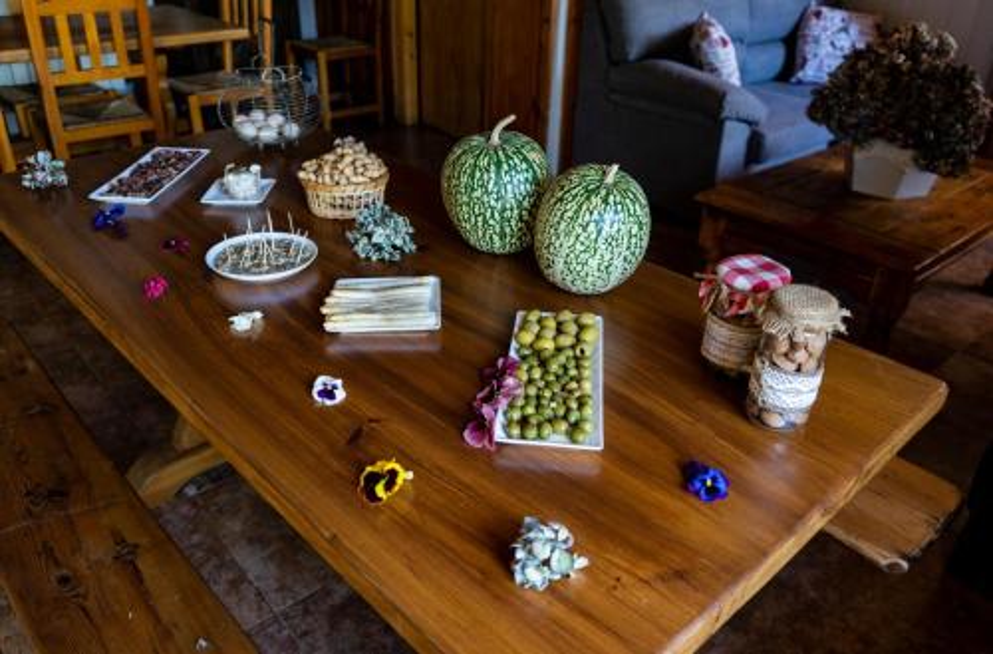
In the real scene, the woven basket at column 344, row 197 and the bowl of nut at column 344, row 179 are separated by five centimetres, point to point.
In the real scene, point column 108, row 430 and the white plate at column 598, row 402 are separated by one hundred forty-one centimetres, point to point.
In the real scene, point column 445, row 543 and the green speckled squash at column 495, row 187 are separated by seventy-two centimetres, point to point.
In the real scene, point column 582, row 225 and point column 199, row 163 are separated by one hundred three centimetres, point to point.
